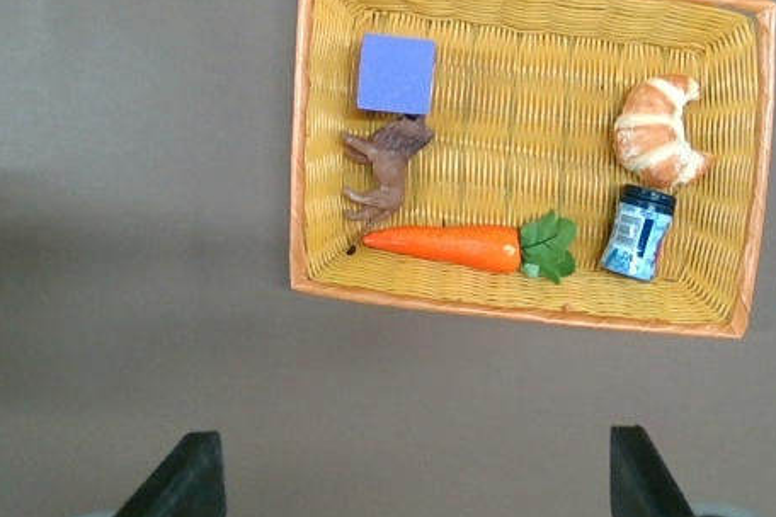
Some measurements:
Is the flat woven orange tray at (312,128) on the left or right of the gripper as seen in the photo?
That's left.
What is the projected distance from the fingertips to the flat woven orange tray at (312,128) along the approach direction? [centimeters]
40 cm or so.
